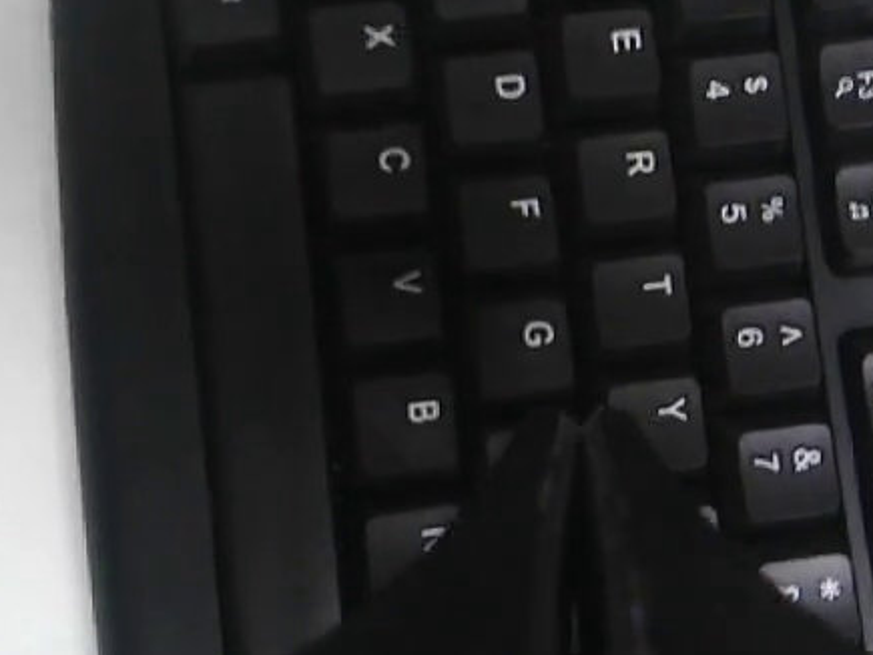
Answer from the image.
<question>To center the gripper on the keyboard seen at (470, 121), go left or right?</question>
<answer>Left, as far as I can tell.</answer>
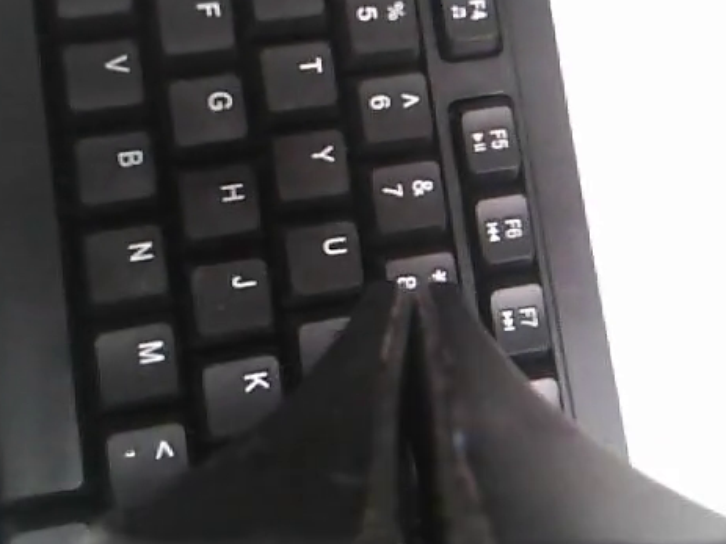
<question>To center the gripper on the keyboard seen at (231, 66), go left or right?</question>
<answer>Left, as far as I can tell.</answer>
